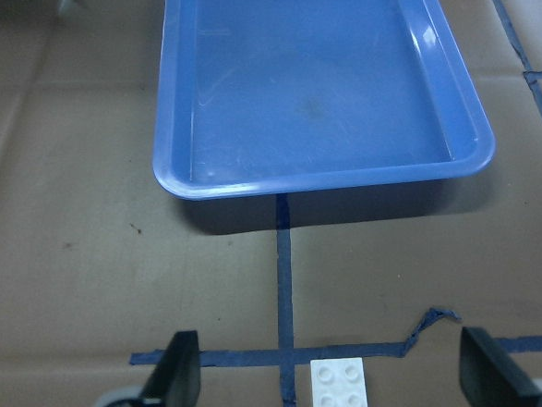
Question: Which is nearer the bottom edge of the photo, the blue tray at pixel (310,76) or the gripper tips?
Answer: the gripper tips

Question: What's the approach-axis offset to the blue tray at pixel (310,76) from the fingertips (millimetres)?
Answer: 260 millimetres

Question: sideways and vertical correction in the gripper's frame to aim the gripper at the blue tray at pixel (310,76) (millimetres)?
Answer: 1 millimetre right / 138 millimetres up

